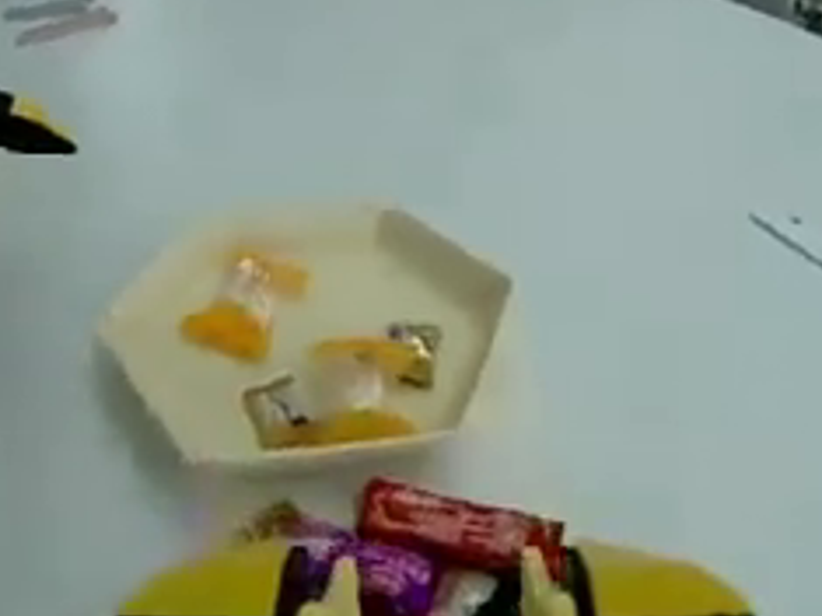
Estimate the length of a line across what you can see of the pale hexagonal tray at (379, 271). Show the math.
True size: about 20.6 cm
Edges: (120, 360), (502, 317)
Size in the image = sqrt((502 - 120)^2 + (360 - 317)^2) = 384 px
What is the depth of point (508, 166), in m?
0.588
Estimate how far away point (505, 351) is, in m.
0.399
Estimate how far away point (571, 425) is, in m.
0.354
